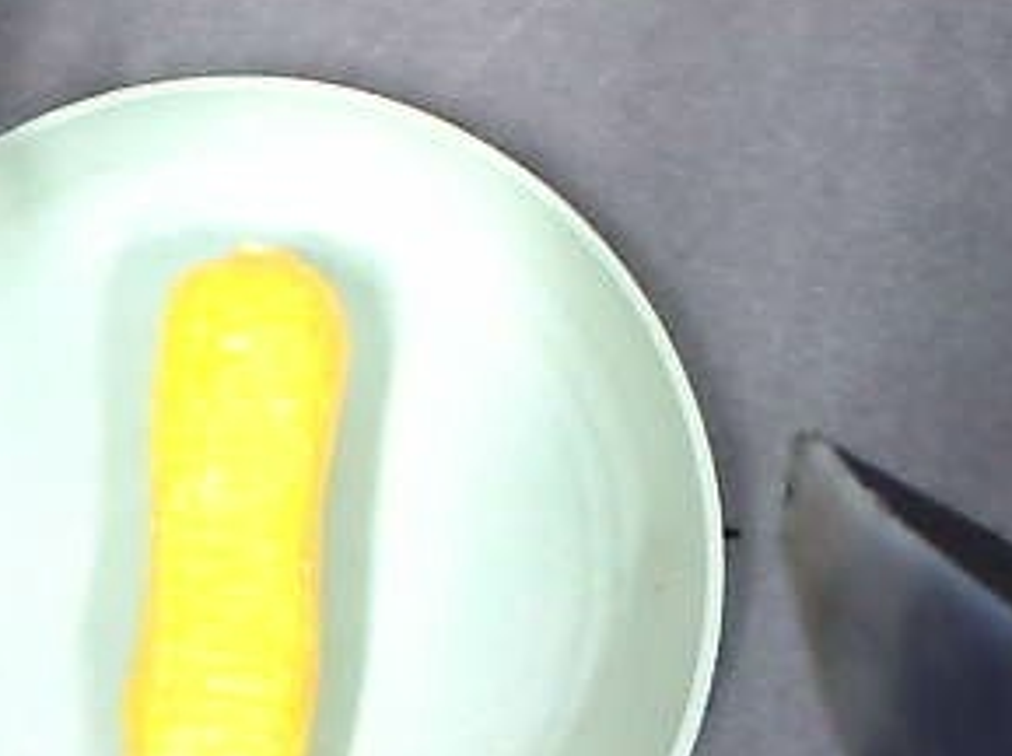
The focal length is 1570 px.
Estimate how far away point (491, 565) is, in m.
0.329
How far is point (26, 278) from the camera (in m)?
0.358
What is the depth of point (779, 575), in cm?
32.8
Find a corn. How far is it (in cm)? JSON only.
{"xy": [232, 565], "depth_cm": 29.8}
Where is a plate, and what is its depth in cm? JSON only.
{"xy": [544, 386], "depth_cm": 34.0}
